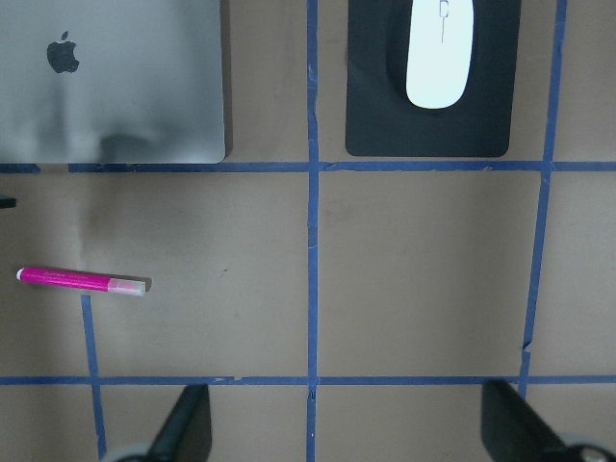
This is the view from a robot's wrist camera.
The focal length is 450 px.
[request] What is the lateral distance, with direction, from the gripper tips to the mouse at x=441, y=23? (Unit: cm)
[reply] Right 10.7 cm
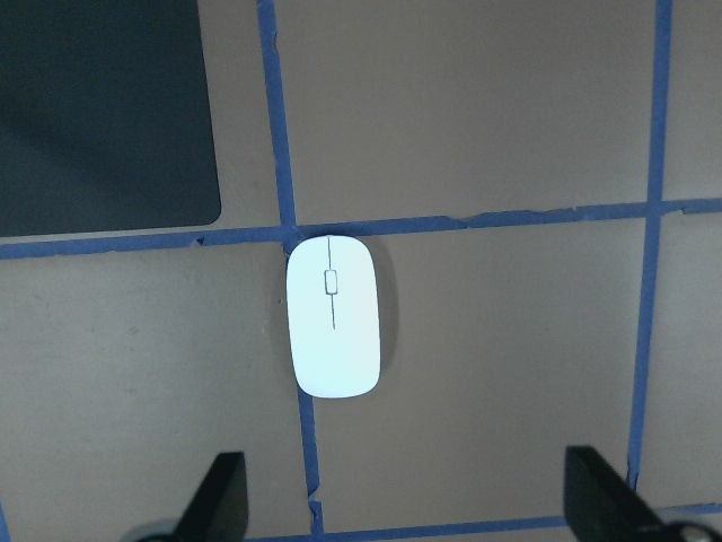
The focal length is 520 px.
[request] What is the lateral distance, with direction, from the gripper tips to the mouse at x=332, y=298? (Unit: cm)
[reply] Left 3.3 cm
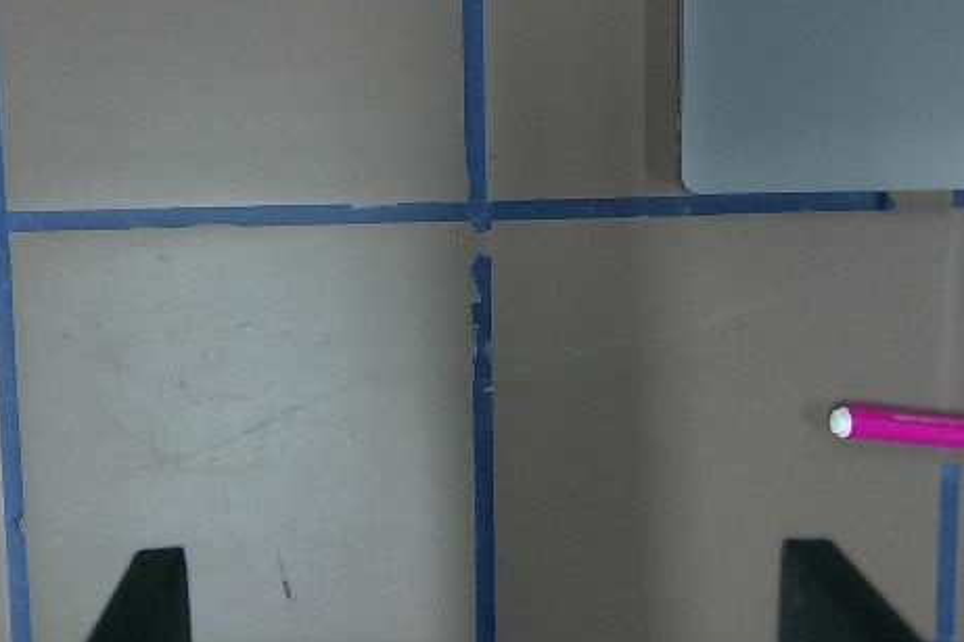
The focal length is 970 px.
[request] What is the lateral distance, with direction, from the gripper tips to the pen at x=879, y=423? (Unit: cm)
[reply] Right 22.4 cm
